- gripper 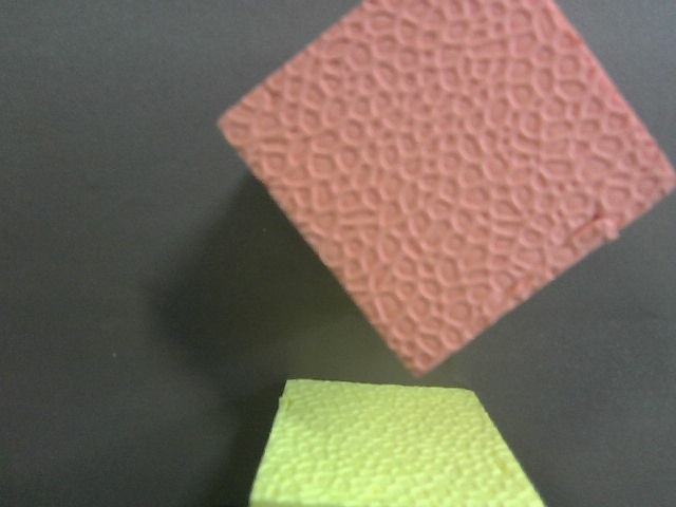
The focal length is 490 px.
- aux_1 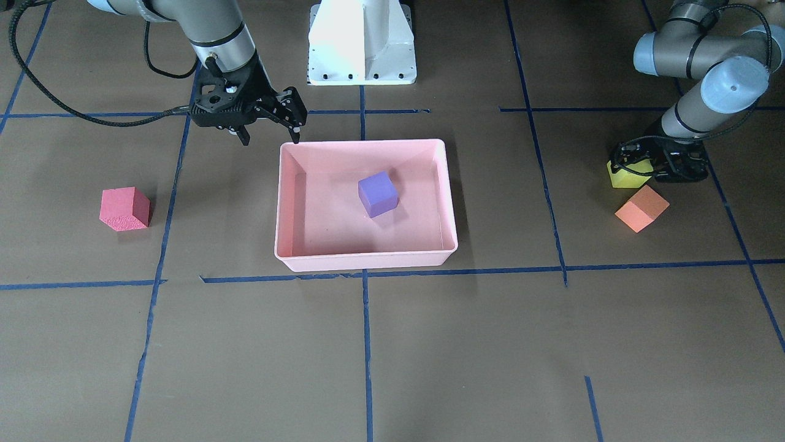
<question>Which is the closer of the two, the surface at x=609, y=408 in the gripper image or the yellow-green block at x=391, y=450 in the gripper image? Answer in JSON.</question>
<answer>{"answer": "yellow-green block at x=391, y=450 in the gripper image"}</answer>
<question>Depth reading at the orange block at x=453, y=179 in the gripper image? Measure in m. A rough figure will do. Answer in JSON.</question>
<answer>{"answer_m": 0.09}</answer>
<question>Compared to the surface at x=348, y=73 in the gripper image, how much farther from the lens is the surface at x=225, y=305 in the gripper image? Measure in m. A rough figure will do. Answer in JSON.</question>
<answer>{"answer_m": 0.07}</answer>
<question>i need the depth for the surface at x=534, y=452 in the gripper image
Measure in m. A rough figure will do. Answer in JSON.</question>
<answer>{"answer_m": 0.16}</answer>
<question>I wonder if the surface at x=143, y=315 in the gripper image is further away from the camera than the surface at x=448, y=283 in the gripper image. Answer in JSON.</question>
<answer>{"answer": true}</answer>
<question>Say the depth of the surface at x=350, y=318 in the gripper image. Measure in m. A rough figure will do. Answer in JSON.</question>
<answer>{"answer_m": 0.16}</answer>
